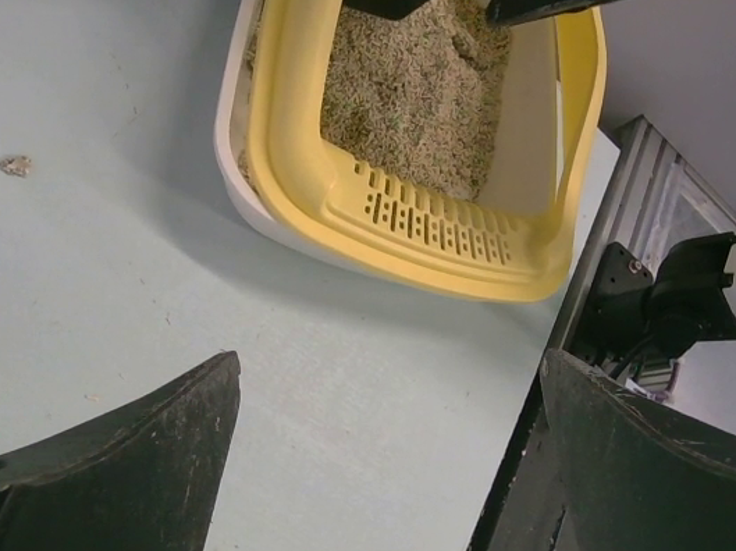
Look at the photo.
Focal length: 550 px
the litter box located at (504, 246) forward offset from the gripper tips along the approach axis: 19.5 cm.
fingertip plane to the small crumb located at (16, 164): 19.7 cm.
the litter box left-right relation to gripper: Right.
the beige litter located at (413, 84) range from camera: 48.6 cm.
hand lateral shift for the beige litter located at (413, 84): Right 1.9 cm.
